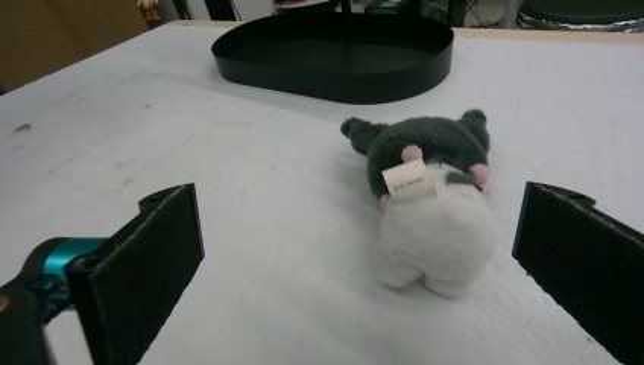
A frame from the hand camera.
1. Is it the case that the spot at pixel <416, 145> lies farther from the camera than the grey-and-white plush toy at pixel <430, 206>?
Yes.
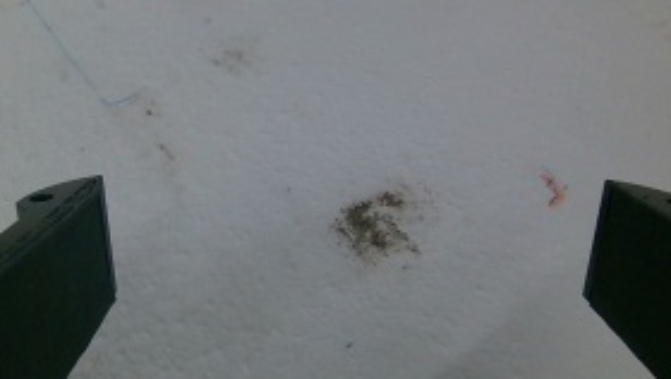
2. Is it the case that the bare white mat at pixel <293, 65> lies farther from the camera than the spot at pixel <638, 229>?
Yes.
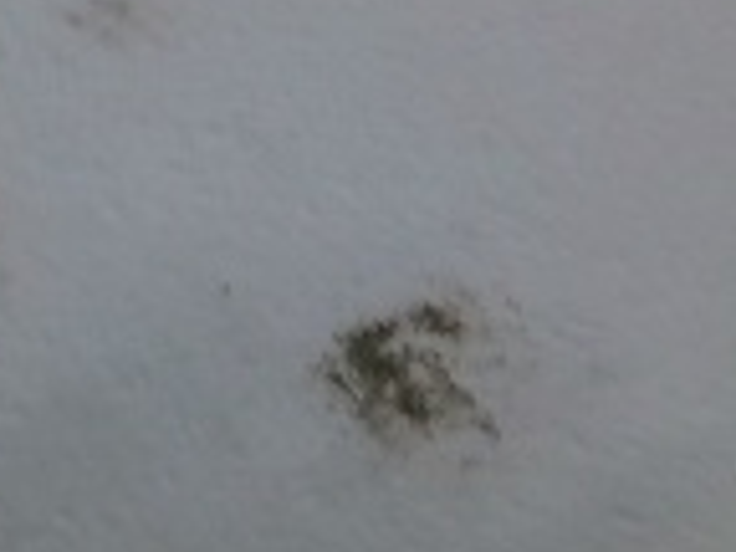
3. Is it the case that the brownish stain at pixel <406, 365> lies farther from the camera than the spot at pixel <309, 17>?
No.
